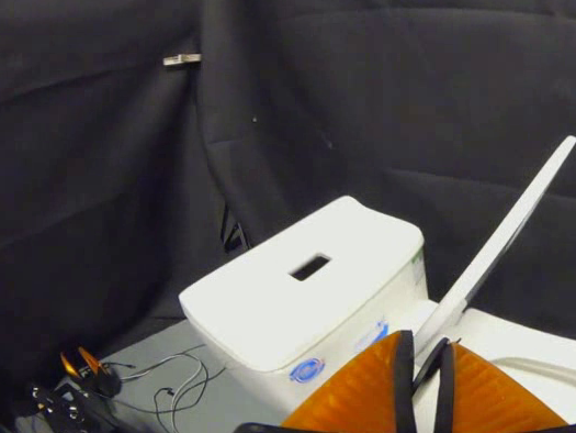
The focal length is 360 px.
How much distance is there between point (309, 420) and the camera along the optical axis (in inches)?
3.55

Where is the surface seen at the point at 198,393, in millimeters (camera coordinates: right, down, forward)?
(-320, 578, 928)

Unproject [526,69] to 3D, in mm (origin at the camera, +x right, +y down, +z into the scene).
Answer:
(385, -296, 467)

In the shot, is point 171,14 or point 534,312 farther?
point 171,14

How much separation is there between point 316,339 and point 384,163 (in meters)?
0.518

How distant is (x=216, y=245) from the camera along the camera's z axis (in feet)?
4.199

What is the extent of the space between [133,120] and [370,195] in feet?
2.309

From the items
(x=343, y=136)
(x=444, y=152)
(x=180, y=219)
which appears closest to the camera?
(x=444, y=152)

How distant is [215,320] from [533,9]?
2.383ft

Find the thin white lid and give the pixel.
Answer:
(507,229)

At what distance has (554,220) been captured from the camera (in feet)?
1.808

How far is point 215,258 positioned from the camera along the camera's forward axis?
129.6 cm

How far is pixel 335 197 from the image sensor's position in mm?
945

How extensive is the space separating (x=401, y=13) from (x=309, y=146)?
445 millimetres

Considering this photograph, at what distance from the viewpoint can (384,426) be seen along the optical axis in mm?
81

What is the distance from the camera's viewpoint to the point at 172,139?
1036 mm

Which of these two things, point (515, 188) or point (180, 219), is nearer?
point (515, 188)

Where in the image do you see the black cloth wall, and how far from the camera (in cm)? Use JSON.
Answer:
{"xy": [484, 75], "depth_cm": 52.7}

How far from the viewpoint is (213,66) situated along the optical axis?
3.180ft
